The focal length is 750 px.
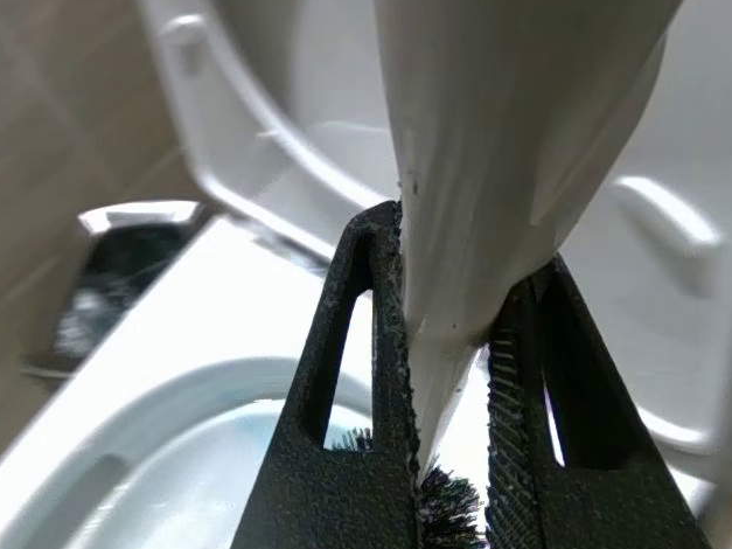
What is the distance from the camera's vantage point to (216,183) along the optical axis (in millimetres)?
557

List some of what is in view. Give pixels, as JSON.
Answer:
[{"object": "handle", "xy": [530, 58]}]

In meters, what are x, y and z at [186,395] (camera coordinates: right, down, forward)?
(-0.132, 0.089, 0.554)

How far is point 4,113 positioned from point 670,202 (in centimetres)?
67.2

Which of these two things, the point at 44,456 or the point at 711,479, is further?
the point at 44,456

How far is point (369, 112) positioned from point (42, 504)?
13.76 inches

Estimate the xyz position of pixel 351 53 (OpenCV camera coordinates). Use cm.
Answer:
(-0.8, -11.9, 40.3)

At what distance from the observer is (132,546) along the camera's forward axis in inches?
22.68

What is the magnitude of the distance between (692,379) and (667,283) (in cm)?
5.5

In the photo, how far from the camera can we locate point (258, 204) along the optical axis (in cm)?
53.9

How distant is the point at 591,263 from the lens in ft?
1.114

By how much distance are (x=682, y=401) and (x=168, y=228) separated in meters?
0.593

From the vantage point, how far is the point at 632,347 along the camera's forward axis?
1.172 ft

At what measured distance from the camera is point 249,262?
57.6cm

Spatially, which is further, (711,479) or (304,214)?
(304,214)

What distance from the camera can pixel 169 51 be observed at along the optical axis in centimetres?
48.7

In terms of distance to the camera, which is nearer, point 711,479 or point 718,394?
point 718,394

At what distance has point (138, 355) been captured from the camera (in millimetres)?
555
